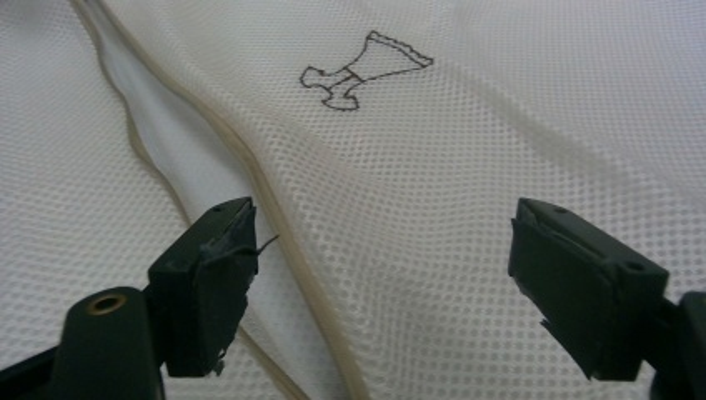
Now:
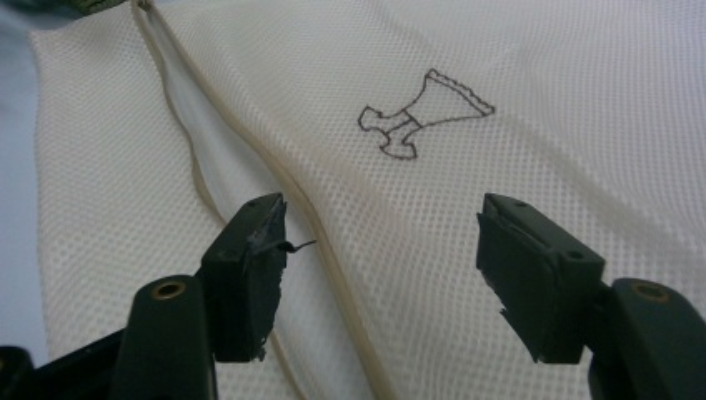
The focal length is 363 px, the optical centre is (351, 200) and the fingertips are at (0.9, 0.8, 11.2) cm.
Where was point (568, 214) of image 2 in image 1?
[515, 154]
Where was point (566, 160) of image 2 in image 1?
[507, 102]
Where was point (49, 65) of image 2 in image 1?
out of view
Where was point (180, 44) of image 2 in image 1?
[114, 14]
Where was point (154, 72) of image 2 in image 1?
[88, 46]
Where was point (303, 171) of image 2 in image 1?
[244, 123]
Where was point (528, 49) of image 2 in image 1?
[464, 8]
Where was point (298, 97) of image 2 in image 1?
[240, 60]
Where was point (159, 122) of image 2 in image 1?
[94, 91]
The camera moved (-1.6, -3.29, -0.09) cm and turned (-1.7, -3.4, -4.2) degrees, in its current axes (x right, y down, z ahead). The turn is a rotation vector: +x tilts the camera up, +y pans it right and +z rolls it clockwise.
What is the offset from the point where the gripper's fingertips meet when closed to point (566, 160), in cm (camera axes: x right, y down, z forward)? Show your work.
Same point in image 1: (507, 102)
Lens distortion: small
With the camera's turn undone = (507, 102) rotated by (1.7, 3.4, 4.2) degrees = (542, 100)
Disparity in y = 100 - 160 = -60 px
Pixels from centre = 100 - 200 = -100 px
Depth = (focal length * move down - pixels from centre * move ahead) / disparity = (363 * (-3.29) - (-100) * (-0.09)) / (-60) = (-1194.27 - 9) / (-60) = -1203.27 / (-60) = 20.1 cm
Right of the camera: about 12.1 cm
Down from the camera: about -2.2 cm
Offset = (right, down, depth) - fingertips = (12.1, -2.2, 20.1) - (0.9, 0.8, 11.2) = (11.2, -3.0, 8.9) cm
Between the fingers? no
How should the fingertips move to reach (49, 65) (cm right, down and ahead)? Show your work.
Same point in image 1: out of view, so can't triangulate
Depth by eye: about 24.2 cm
Right of the camera: about -20.4 cm
Down from the camera: about -9.1 cm
Offset = (right, down, depth) - fingertips = (-20.4, -9.1, 24.2) - (0.9, 0.8, 11.2) = (-21.3, -9.9, 13.0) cm
Between the fingers? no
